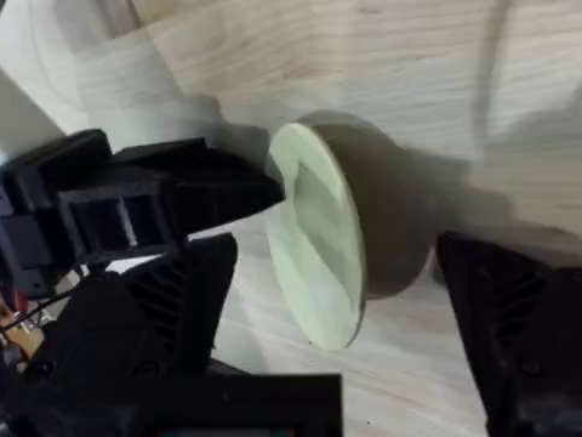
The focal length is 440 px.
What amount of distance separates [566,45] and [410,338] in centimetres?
17.1

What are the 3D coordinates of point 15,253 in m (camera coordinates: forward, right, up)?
(0.216, -0.125, -0.016)

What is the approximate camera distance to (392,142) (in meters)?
0.200

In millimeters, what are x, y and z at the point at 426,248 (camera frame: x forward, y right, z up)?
(214, 67, -15)

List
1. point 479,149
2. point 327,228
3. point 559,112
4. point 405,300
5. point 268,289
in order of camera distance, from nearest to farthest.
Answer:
point 559,112 < point 479,149 < point 327,228 < point 405,300 < point 268,289

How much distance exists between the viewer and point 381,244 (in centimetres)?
23.3

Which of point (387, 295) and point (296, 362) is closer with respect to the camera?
point (387, 295)

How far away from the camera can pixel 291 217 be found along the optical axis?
25.0 centimetres

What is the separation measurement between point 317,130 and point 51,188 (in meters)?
0.127

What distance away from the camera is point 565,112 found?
14.7cm

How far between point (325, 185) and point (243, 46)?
0.094 m

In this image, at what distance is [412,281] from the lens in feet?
0.753

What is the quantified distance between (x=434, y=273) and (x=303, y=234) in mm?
71

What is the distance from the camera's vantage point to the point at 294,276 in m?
0.258

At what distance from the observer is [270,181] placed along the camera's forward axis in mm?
245

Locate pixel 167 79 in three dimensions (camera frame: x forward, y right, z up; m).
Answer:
(0.292, -0.078, 0.089)

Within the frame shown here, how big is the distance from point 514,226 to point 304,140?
0.100 meters

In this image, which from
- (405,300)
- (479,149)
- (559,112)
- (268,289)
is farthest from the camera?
(268,289)

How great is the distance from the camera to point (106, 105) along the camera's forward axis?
360 millimetres

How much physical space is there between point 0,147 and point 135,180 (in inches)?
2.72

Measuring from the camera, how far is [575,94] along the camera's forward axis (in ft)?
0.467

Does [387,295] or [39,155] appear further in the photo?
[387,295]

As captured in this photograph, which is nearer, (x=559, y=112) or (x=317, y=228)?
(x=559, y=112)
